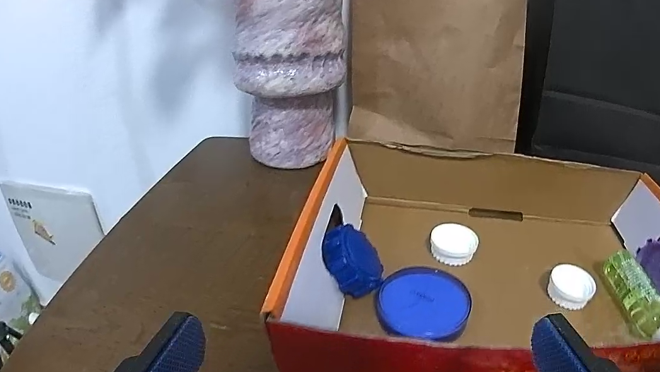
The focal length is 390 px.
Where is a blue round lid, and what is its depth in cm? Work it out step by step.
Location: (420, 303)
Endpoints: (377, 294), (469, 312)
Apparent size = sqrt((469 - 377)**2 + (312 - 294)**2) = 94 px
Real size ~ 6.6 cm
Distance from the camera = focal length * real size / apparent size = 390 * 6.6 / 94 = 27.4 cm
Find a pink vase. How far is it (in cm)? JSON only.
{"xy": [290, 30], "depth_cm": 35.4}
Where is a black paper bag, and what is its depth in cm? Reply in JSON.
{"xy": [626, 24], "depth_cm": 31.4}
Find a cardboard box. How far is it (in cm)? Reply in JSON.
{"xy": [535, 215], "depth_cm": 37.8}
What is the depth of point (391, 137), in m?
0.456
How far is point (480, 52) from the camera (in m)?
0.394
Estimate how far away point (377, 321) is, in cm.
26.1
